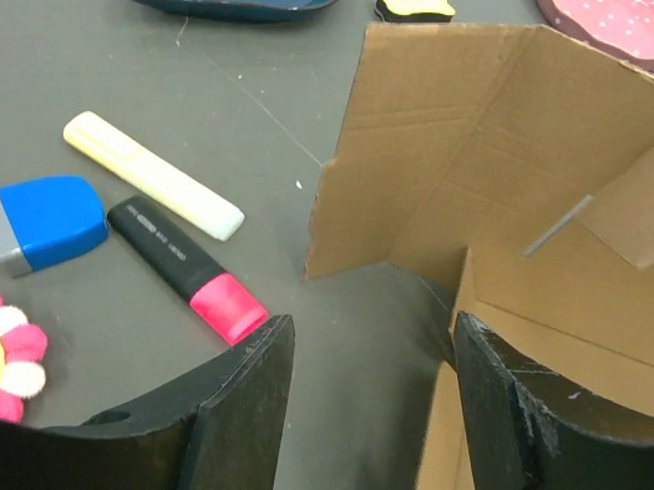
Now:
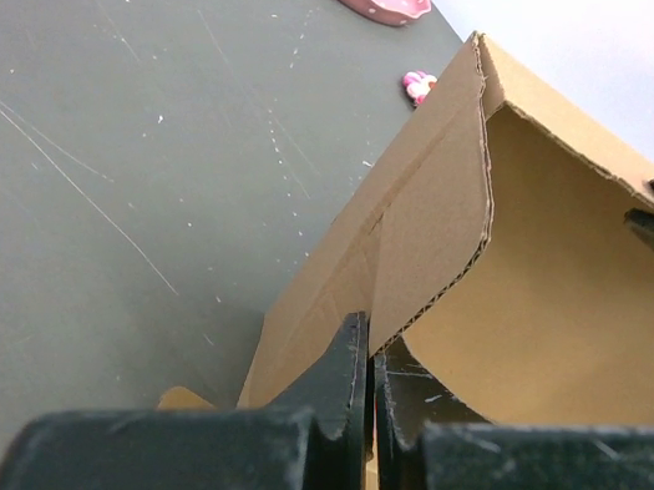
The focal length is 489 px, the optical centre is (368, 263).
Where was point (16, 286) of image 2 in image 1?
[365, 330]
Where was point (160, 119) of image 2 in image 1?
hidden
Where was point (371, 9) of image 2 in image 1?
[625, 60]
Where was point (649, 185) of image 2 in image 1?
out of view
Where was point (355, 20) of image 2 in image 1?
hidden
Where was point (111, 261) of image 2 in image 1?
[423, 312]
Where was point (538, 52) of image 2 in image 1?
out of view
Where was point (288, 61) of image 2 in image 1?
hidden
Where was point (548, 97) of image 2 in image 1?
out of view
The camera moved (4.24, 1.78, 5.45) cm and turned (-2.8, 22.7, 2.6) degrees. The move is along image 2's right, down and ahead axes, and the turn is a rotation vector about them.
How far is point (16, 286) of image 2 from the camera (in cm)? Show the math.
Match in image 1: (365, 330)
Lens distortion: small
Corrected for the turn = (365, 330) rotated by (2.8, -22.7, -2.6) degrees = (163, 315)
Disparity in x = 163 − 16 = 147 px
Pixels from centre = 163 − 368 = -205 px
Depth = (focal length × move right − pixels from centre × move ahead) ÷ disparity = (489 × 4.24 − (-205) × 5.45) ÷ 147 = (2073.36 − (-1117.25)) ÷ 147 = 3190.61 ÷ 147 = 21.7 cm
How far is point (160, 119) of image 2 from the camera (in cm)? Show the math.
Match in image 1: hidden, so can't triangulate
Depth ≈ 30.0 cm
